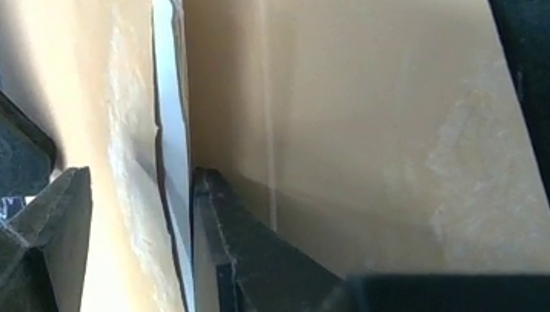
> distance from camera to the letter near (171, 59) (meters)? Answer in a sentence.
Along the camera's viewing axis, the letter near (171, 59) is 0.134m out.
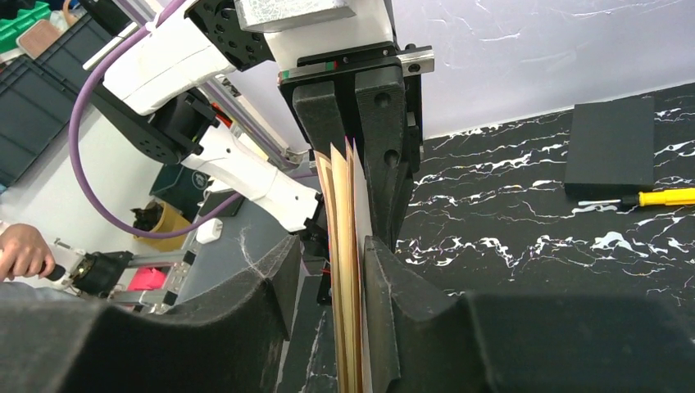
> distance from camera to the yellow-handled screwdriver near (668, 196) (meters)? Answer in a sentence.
Along the camera's viewing axis, the yellow-handled screwdriver near (668, 196) is 0.440m out.
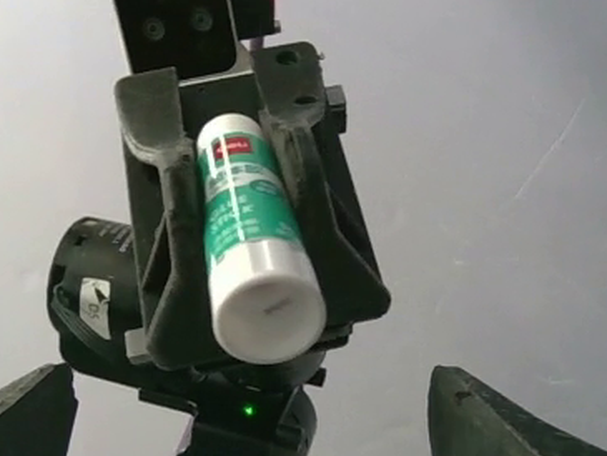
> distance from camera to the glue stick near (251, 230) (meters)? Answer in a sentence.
Along the camera's viewing axis, the glue stick near (251, 230) is 0.132m out.
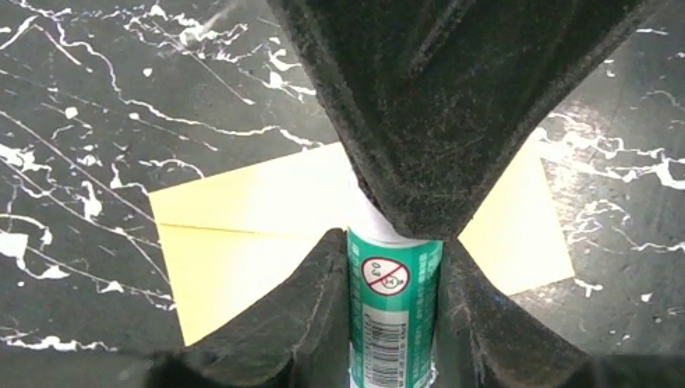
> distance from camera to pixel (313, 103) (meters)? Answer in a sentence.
Along the camera's viewing axis, pixel (313, 103) is 0.353m out.
